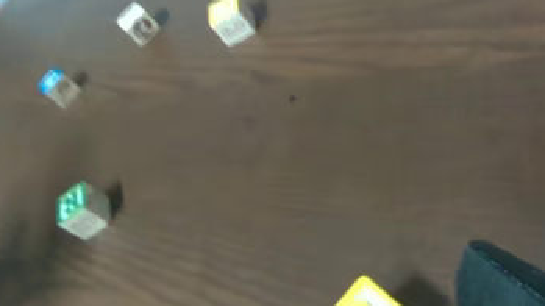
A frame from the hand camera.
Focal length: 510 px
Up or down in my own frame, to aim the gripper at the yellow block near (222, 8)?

Down

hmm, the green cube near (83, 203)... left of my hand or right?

Left

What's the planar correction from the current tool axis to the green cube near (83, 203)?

10.2 centimetres left, then 16.7 centimetres down

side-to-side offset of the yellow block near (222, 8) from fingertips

0.6 centimetres right

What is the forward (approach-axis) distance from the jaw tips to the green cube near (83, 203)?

Approx. 25.2 centimetres

